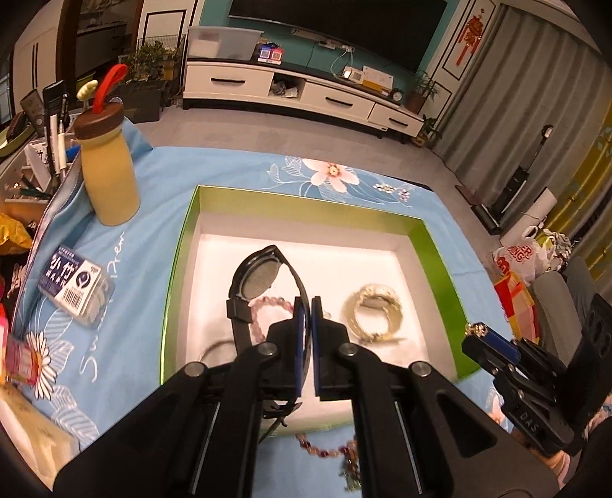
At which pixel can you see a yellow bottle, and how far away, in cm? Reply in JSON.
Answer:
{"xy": [109, 172], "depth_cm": 17.7}

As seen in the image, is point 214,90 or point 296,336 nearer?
point 296,336

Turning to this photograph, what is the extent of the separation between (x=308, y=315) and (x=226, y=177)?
0.907 ft

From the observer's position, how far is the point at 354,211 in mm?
256

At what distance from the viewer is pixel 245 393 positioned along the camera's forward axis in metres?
0.055

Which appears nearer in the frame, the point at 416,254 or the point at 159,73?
the point at 416,254

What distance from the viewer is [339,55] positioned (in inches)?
57.32

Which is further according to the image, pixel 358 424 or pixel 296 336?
pixel 296 336

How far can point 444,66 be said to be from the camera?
1551 millimetres

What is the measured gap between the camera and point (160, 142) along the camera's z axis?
1030 mm

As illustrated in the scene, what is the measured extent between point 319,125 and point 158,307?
71.54 inches

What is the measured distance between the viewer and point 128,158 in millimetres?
199

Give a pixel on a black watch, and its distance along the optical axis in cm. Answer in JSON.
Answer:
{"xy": [255, 281], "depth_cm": 12.5}

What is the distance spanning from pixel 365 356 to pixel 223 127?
1.516m

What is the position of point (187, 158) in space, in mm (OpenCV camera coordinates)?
(-189, -135, 323)

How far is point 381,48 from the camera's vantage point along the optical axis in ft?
4.514

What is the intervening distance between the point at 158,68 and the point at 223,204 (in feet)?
5.617

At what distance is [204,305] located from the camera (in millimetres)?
205

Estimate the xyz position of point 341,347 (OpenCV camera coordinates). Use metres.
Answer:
(0.013, 0.038, 0.080)
